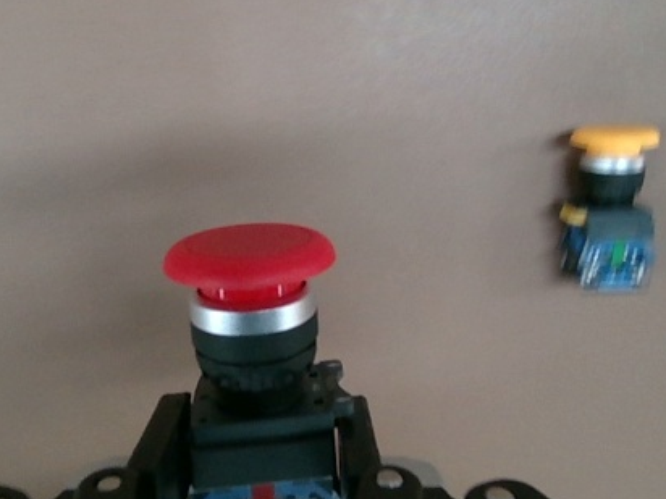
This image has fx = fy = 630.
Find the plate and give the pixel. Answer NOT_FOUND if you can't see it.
NOT_FOUND
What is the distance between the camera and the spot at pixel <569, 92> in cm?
30.8 centimetres
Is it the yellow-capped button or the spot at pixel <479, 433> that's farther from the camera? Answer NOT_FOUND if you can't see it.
The spot at pixel <479, 433>
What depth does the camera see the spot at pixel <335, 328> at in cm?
33.4 centimetres
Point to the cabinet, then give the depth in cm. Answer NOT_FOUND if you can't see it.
NOT_FOUND
